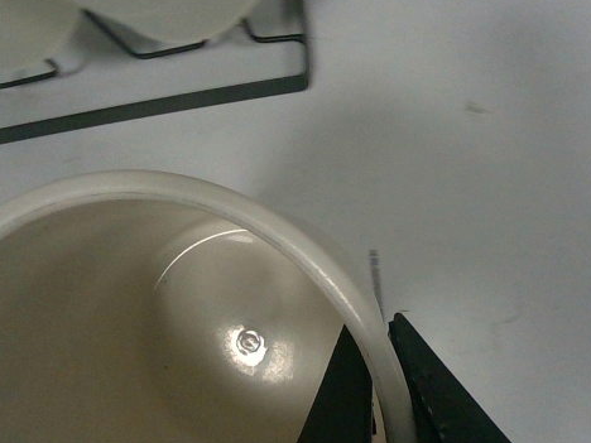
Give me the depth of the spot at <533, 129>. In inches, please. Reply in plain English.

The spot at <533, 129> appears at a camera distance of 8.7 inches.

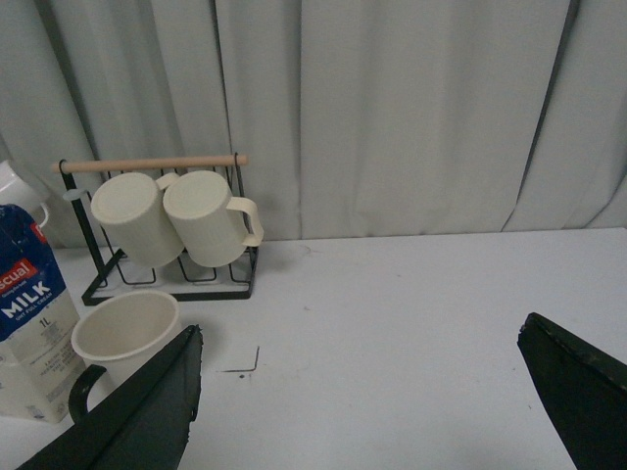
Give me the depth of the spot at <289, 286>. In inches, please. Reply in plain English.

The spot at <289, 286> appears at a camera distance of 21.3 inches.

